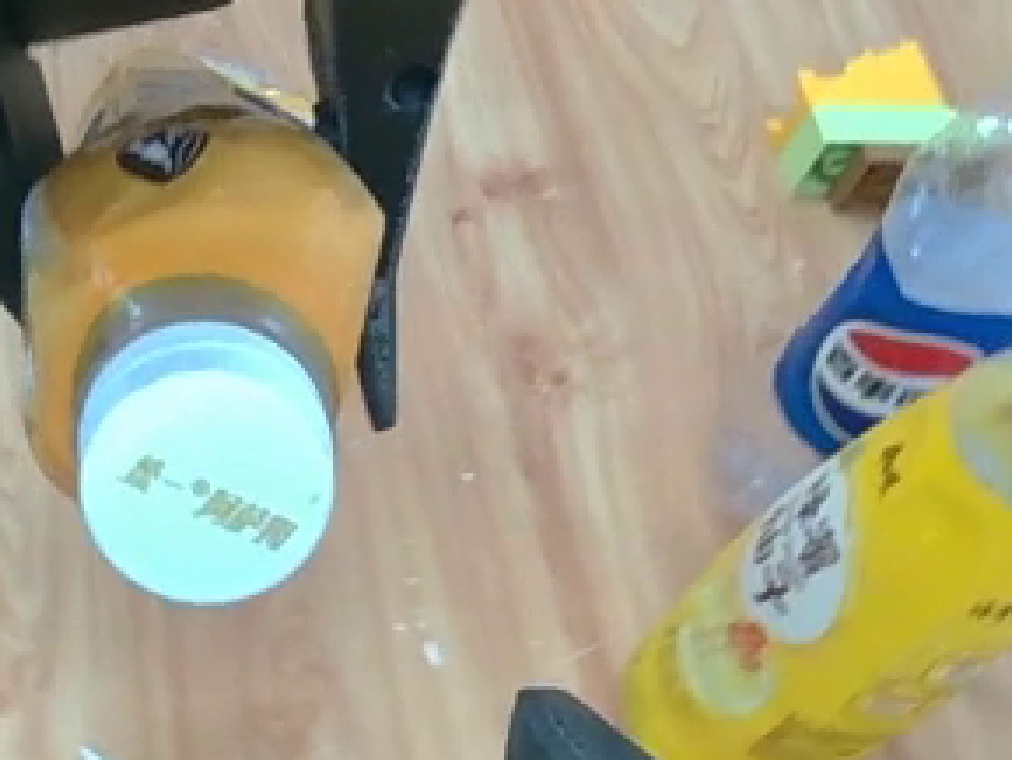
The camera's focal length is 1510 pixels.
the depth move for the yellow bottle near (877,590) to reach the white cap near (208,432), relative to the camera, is closer
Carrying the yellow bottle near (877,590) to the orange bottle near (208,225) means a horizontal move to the left in the frame.
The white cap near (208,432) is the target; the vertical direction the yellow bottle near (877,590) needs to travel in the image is up.
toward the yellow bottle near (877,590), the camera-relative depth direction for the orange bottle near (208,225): farther
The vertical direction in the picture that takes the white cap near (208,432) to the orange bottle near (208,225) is up.
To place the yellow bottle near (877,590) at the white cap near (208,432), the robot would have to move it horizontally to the left in the image.
